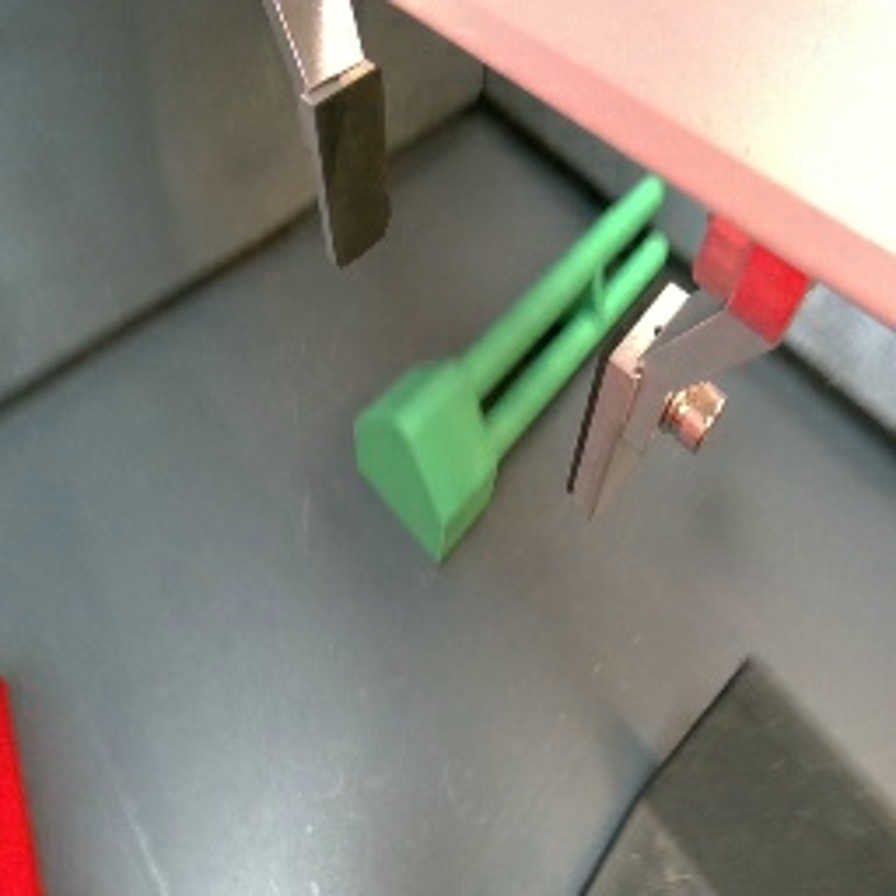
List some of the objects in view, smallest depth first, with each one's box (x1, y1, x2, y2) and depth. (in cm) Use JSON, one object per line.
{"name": "red object", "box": [693, 217, 808, 343], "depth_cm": 8.7}
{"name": "green plastic object", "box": [354, 178, 668, 560], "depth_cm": 15.8}

